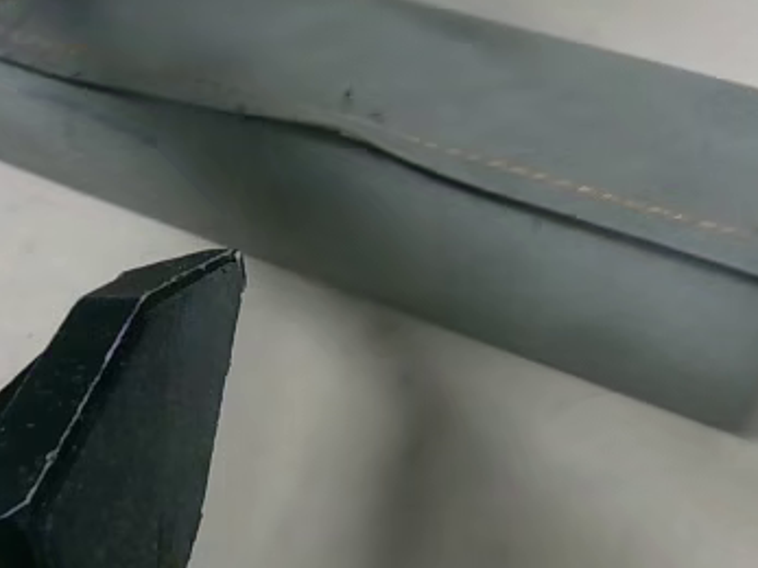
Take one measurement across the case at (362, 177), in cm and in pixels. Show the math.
True span ≈ 5.2 cm
Edges: (331, 283), (415, 3)
Span in the image = sqrt((415 - 331)^2 + (283 - 3)^2) = 292 px
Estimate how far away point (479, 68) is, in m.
0.14
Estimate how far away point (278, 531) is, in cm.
11.7
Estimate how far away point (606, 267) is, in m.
0.12
